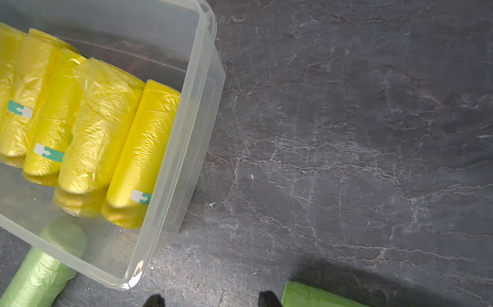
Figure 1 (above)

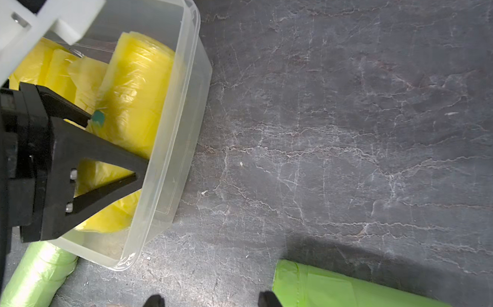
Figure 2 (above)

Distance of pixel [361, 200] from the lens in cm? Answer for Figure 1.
Somewhere near 22.9 cm.
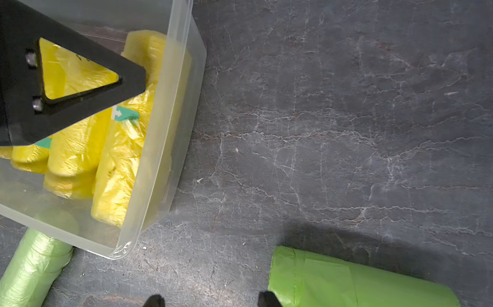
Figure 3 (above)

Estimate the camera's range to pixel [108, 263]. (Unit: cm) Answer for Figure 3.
26.5 cm or so.
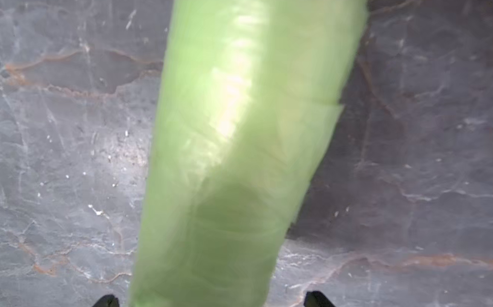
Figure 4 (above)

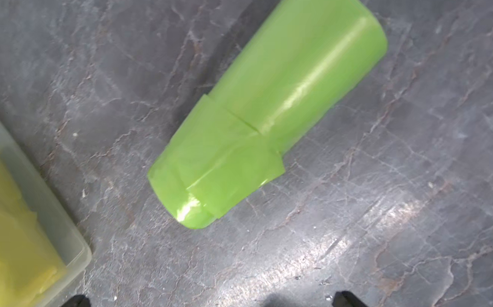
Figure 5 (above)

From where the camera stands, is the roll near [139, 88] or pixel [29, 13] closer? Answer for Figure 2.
Pixel [29, 13] is closer.
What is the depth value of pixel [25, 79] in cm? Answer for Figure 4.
Roughly 10.1 cm from the viewpoint.
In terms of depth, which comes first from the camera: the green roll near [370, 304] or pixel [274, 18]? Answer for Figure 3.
Pretty sure it's the green roll near [370, 304].
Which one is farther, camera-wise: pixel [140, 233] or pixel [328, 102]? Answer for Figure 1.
Pixel [328, 102] is further away.
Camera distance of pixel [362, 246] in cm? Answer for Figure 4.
Approximately 12.2 cm.
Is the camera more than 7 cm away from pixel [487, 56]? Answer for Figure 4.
yes
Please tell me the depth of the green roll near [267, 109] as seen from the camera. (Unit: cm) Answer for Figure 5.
Approximately 12.3 cm.
